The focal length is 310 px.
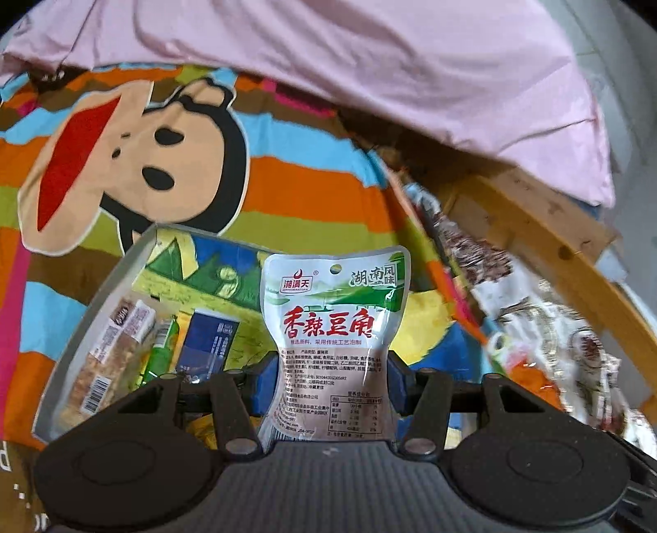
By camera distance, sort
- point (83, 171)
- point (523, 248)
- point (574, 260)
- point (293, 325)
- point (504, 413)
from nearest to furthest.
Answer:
point (504, 413)
point (293, 325)
point (83, 171)
point (574, 260)
point (523, 248)

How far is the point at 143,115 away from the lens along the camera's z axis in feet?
1.025

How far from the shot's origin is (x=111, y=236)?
0.265m

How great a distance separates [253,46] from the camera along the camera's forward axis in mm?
415

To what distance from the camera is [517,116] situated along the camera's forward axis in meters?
0.481

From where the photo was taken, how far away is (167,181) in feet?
1.063

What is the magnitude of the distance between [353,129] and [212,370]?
0.542m

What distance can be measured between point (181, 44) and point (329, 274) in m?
0.532

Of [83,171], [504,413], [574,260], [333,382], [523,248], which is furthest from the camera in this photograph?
[523,248]

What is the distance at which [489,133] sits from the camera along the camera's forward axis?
50.8 cm

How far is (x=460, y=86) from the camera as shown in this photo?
0.458 m

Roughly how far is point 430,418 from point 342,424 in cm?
7.2

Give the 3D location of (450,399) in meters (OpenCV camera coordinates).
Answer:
(0.035, 0.033, 0.080)

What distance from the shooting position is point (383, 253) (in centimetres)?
18.2

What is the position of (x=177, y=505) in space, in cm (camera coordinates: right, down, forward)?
(-2.7, 3.9, 3.8)

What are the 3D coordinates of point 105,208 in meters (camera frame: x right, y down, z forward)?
(-0.253, -0.086, 0.264)

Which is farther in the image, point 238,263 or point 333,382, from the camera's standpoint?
point 238,263

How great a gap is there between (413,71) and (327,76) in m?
0.160

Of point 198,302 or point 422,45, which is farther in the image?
point 422,45

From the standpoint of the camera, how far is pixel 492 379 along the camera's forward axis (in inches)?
3.54

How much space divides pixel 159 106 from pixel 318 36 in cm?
31.1

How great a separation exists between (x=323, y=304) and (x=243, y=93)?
0.426 m
